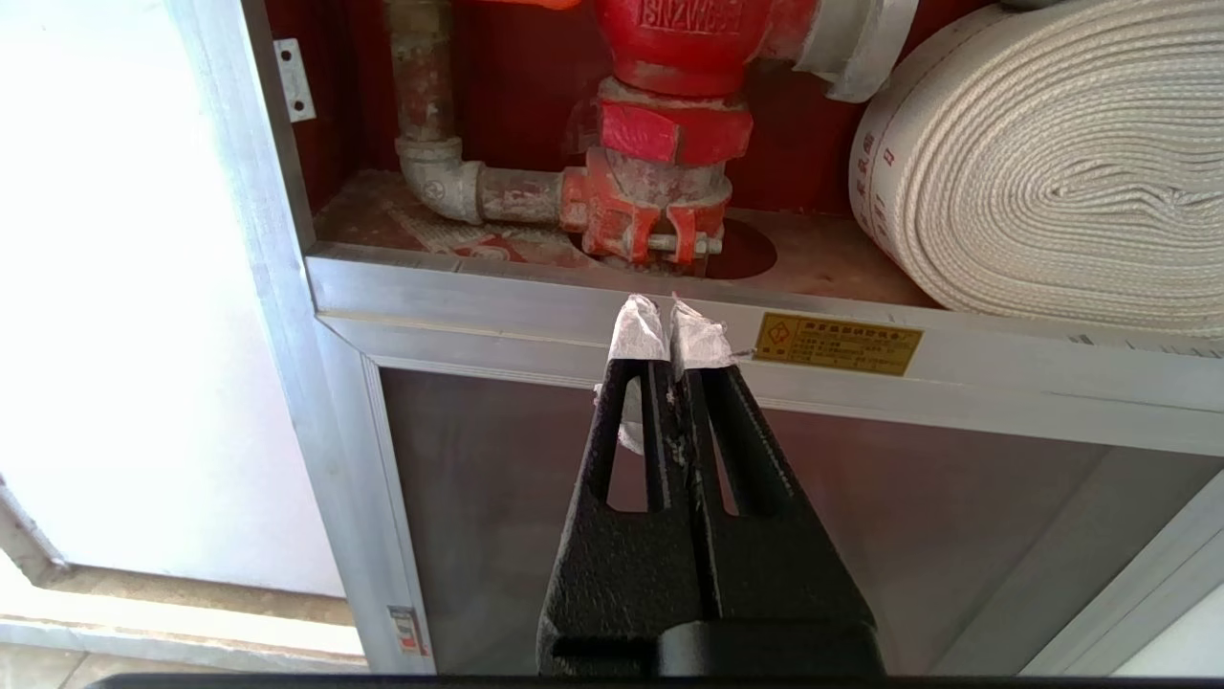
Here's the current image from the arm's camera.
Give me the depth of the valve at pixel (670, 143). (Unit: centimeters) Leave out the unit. 33.0
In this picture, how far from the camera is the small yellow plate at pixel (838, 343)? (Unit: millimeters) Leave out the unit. 347
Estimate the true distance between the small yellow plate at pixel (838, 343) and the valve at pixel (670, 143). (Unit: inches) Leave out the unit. 5.6
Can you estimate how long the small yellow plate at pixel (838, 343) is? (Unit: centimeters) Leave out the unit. 8.8
